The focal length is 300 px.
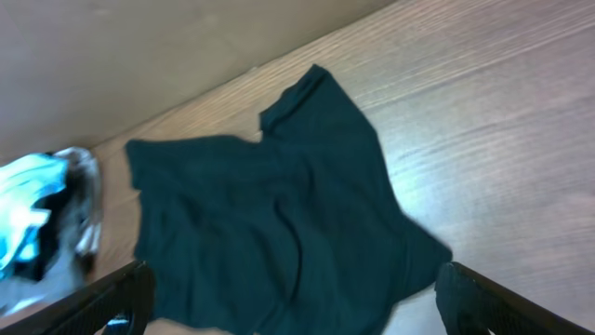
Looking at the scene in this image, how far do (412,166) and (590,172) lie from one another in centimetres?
20.8

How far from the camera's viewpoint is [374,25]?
519 mm

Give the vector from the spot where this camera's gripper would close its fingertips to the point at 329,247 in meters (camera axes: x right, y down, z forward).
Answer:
(0.054, 0.090, 0.371)

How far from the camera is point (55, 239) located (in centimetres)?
59.4

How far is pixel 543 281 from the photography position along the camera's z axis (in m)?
0.368

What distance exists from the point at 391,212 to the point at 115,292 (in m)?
0.419

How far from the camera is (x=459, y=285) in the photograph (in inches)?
3.23

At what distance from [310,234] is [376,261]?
0.355 ft

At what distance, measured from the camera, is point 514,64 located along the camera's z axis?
0.426 m

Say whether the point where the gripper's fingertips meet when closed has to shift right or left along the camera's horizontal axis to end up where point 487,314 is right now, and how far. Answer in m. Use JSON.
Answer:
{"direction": "right", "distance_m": 0.046}

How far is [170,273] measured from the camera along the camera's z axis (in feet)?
1.887

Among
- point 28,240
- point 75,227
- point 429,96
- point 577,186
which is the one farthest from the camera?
point 75,227

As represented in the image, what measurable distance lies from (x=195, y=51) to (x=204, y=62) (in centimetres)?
3.2

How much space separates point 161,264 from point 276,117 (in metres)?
0.364

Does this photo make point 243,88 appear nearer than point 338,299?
No

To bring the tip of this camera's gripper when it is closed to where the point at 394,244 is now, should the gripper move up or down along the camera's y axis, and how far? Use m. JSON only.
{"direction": "down", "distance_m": 0.078}

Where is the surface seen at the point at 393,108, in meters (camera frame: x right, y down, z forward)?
(0.157, -0.092, 0.479)

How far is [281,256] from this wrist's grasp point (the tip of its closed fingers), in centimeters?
40.9

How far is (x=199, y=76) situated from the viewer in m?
0.591

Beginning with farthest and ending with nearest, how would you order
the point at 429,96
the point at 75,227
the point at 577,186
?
the point at 75,227 > the point at 429,96 > the point at 577,186

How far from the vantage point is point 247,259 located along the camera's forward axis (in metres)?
0.504

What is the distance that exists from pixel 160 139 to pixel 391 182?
0.490 meters

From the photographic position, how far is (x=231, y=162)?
1.857 feet

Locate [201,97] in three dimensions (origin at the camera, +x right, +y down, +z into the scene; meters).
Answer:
(-0.197, -0.145, 0.634)

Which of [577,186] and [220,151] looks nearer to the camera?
[577,186]

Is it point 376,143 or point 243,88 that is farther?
point 243,88

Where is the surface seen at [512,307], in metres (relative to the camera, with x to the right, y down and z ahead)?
(0.046, 0.030, 0.064)
